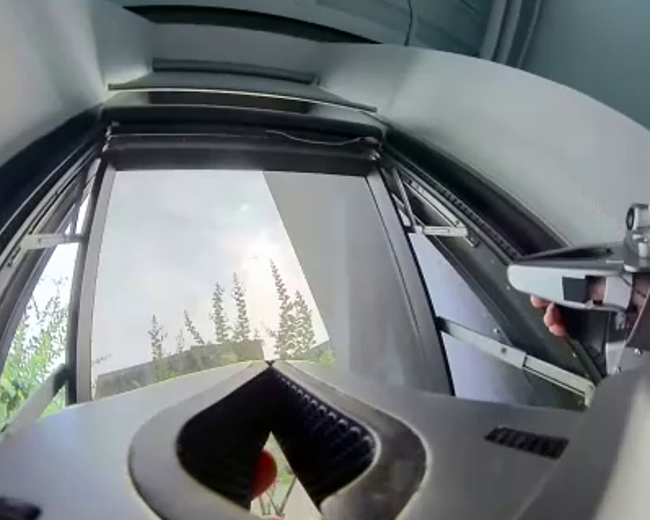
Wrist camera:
- Which is the closer of the two, point column 284, row 20 or point column 412, row 330?
- Point column 412, row 330, it seems.
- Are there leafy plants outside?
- Yes, there are.
- checking depth order, point column 484, row 260 or point column 396, row 70 nearer the camera?
- It looks like point column 484, row 260 is nearer.
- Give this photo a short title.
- Gripper Facing a Bright Window
- How far is point column 463, row 108 from where the picture was taken?
- 45.3 centimeters, roughly.
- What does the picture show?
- A wide-angle view over a grey gripper looks toward a dark-framed window with metal arms at its sides, with green plants and a pale sky beyond and part of a hand at the right.
- How far from the camera would you say the point at pixel column 238, row 144 is?
- Roughly 47.1 centimeters from the viewpoint.
